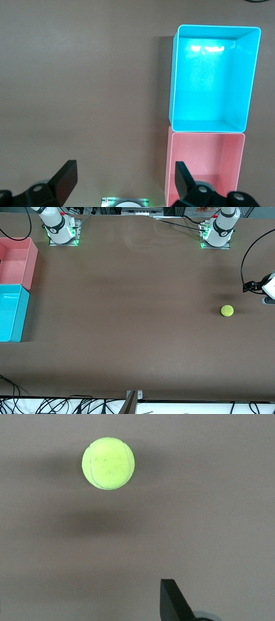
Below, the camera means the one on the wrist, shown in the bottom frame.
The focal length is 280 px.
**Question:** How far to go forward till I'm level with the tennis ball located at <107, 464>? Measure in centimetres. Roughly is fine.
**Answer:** Something like 16 centimetres.

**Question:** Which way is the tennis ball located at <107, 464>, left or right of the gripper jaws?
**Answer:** The tennis ball located at <107, 464>? right.

